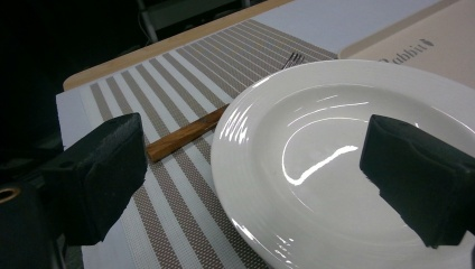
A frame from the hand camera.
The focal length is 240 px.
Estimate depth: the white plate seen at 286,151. 201 millimetres
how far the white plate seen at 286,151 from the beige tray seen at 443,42 267 millimetres
